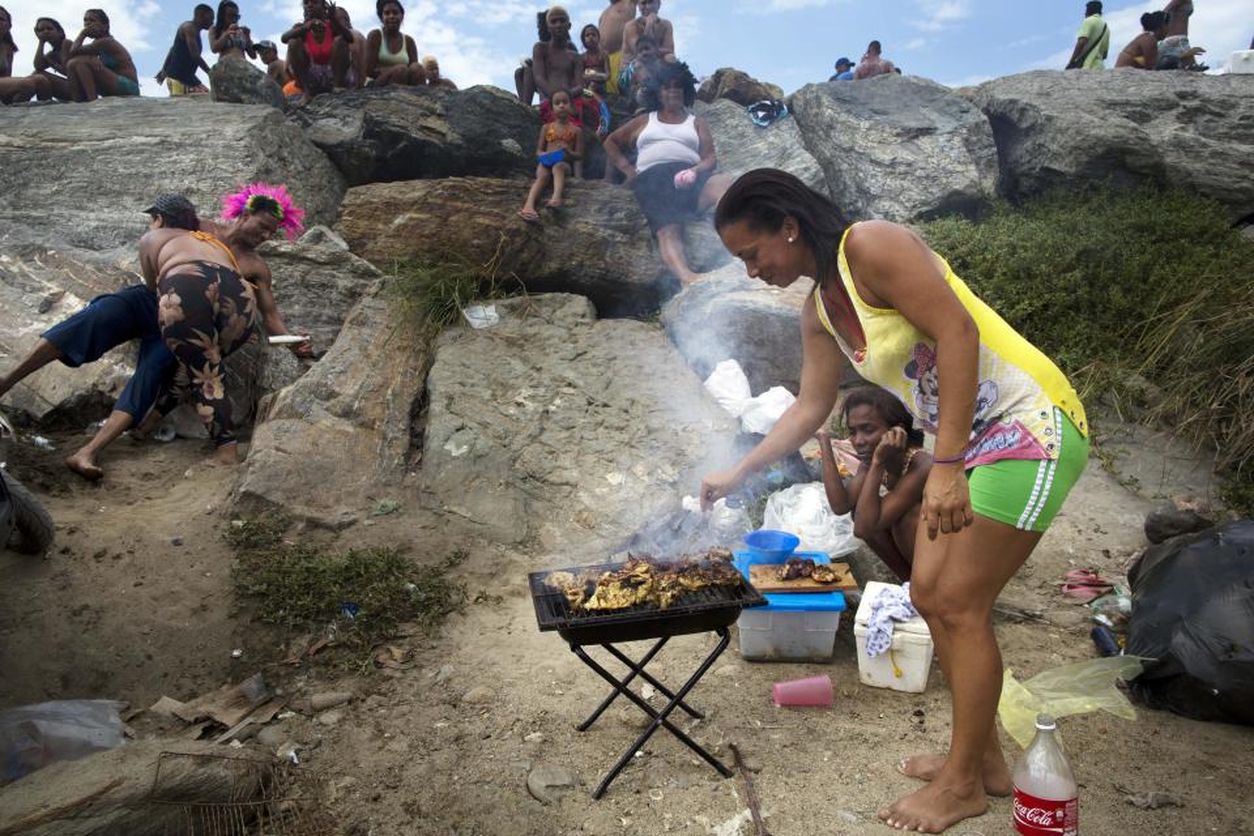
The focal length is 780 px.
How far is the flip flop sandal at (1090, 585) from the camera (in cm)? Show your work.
Edge pixels: (1060, 585), (1114, 585)
Physical size ≈ 30.8 cm
Size in pixels = 1114 - 1060 = 54 px
Distance = focal length · physical size / size in pixels = 780 · 30.8 / 54 = 444.9 cm
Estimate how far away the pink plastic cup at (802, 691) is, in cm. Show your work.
Edge pixels: (771, 691), (834, 691)
Physical size ≈ 28.1 cm
Size in pixels = 834 - 771 = 63 px
Distance = focal length · physical size / size in pixels = 780 · 28.1 / 63 = 347.9 cm
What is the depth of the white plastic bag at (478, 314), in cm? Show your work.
Edge pixels: (462, 315), (499, 315)
Physical size ≈ 32.0 cm
Size in pixels = 499 - 462 = 37 px
Distance = focal length · physical size / size in pixels = 780 · 32.0 / 37 = 674.6 cm
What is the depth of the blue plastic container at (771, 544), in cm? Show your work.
Edge pixels: (744, 542), (799, 543)
Physical size ≈ 29.9 cm
Size in pixels = √((799 - 744)² + (543 - 542)²) = 55 px
Distance = focal length · physical size / size in pixels = 780 · 29.9 / 55 = 424.0 cm
